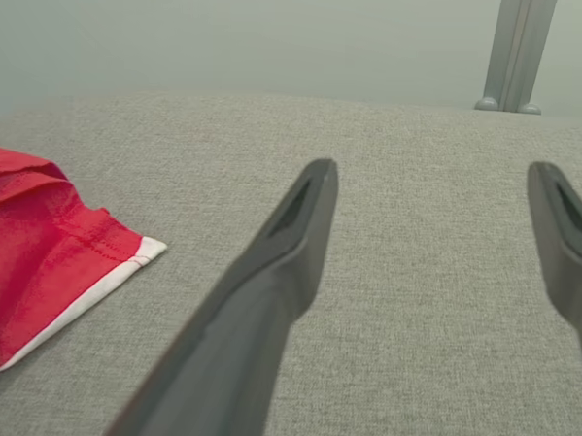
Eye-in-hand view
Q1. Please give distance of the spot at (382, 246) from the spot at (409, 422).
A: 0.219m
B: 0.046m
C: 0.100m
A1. C: 0.100m

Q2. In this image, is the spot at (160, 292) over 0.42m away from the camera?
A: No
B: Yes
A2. A: No

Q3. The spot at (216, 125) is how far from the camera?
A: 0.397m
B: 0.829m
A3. A: 0.397m

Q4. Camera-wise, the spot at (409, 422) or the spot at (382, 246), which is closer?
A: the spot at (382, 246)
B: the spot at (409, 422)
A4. B: the spot at (409, 422)

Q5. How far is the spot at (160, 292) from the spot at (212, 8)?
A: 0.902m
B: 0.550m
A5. B: 0.550m

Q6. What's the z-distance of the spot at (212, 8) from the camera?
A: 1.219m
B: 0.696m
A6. B: 0.696m

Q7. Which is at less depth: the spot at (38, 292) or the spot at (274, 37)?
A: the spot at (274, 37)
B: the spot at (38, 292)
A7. B: the spot at (38, 292)

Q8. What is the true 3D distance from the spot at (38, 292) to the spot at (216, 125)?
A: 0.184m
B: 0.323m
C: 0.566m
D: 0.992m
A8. A: 0.184m

